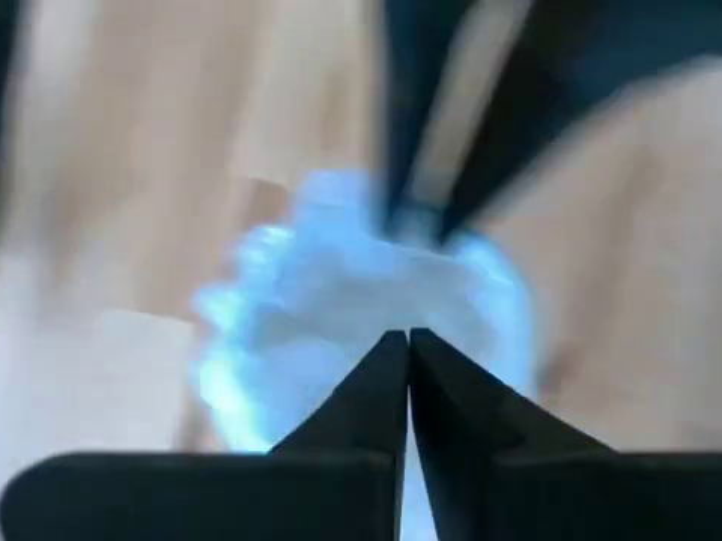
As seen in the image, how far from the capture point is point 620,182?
10.30 inches

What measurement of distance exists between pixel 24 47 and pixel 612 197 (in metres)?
0.291

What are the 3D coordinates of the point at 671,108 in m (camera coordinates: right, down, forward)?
(0.171, -0.089, 0.265)

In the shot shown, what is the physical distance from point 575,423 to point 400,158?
21.2 cm

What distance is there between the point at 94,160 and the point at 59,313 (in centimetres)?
7.0

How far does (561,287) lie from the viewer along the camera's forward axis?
259 mm

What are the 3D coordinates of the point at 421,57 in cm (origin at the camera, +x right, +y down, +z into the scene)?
(1.3, -4.6, 10.6)

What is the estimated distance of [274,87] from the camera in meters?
0.229

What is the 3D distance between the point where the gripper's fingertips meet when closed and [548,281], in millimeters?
172

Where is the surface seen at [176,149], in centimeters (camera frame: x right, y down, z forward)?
(-8.4, -5.5, 22.3)

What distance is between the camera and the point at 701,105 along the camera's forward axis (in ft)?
0.880

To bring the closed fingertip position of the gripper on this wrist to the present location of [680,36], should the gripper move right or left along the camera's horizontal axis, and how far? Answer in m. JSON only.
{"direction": "right", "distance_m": 0.055}

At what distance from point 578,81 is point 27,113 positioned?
0.726 ft

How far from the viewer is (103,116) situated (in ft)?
0.713

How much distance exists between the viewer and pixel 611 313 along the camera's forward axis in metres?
0.264

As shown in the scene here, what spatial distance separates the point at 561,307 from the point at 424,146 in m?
0.177

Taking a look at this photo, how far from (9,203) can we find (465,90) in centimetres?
20.4

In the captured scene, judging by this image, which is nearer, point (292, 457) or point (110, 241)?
point (292, 457)

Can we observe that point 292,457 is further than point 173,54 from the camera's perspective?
No

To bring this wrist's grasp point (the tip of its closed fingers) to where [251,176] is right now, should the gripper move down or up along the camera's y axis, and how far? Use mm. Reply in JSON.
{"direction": "up", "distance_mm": 63}

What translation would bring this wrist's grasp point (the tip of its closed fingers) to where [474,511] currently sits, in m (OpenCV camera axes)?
(0.003, 0.012, -0.046)

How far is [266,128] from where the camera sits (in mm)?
230

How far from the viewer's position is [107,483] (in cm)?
3.4

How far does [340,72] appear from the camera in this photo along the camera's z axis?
23.4 centimetres
